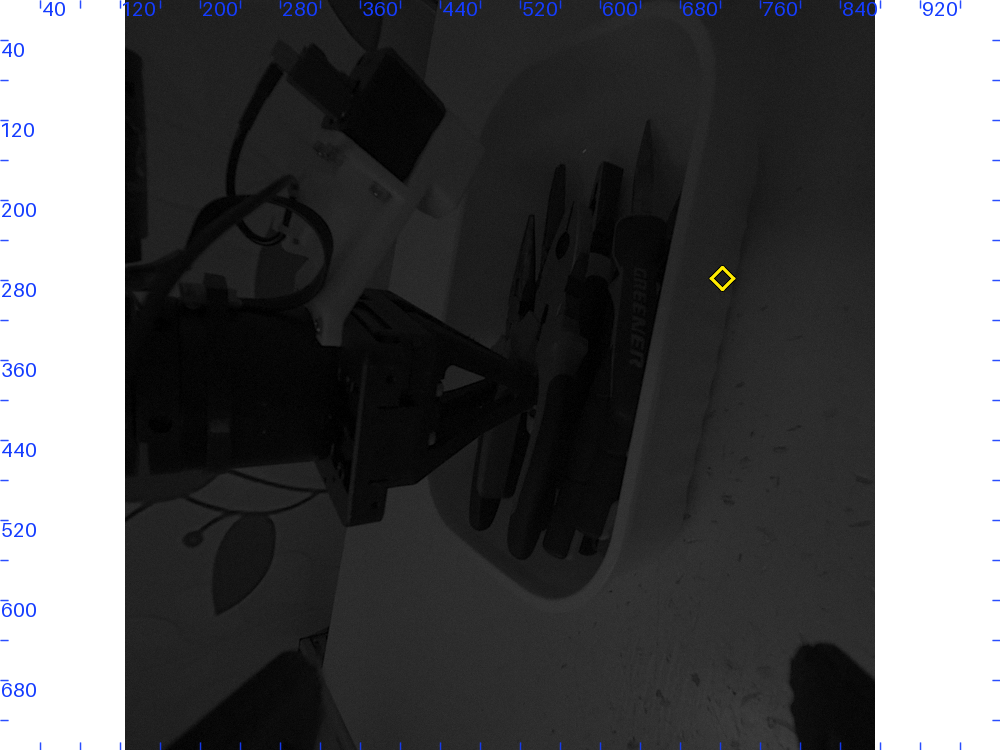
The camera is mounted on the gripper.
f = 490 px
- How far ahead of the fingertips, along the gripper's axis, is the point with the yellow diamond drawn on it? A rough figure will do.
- 0.15m.
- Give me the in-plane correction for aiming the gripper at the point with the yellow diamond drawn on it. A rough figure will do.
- Right by 0.07m / up by 0.04m.
